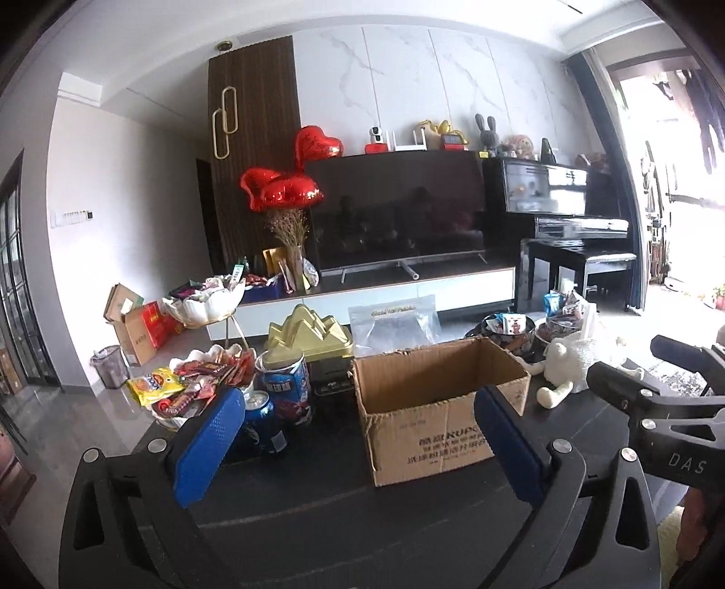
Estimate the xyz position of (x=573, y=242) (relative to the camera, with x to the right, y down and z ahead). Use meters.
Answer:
(1.488, -0.454, 1.472)

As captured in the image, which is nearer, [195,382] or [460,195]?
[195,382]

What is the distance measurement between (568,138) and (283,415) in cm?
286.7

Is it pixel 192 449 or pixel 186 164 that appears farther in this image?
pixel 186 164

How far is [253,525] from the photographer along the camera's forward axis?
293mm

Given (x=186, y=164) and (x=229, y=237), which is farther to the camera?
(x=186, y=164)

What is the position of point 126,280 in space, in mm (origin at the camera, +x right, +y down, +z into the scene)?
(-2089, -250, 1845)

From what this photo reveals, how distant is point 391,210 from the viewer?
1.68 meters

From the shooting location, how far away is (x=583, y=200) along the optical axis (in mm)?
1569

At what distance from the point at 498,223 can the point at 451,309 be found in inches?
28.18

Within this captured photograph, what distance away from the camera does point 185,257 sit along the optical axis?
2.92 m

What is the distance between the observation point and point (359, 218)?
1.68m

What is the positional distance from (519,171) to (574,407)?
168.4 centimetres

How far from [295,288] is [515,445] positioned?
1622mm

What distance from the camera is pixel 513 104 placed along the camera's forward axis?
1.53 meters

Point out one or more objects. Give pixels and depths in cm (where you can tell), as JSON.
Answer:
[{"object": "blue drink can", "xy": [263, 418], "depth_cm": 40.8}, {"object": "clear resealable plastic bag", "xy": [393, 324]}, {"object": "blue printed cylindrical canister", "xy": [285, 385], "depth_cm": 47.1}, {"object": "gold ridged plastic tray", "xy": [308, 338], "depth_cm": 59.6}]

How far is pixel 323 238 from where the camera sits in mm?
1710

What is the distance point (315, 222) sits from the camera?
167.2 centimetres
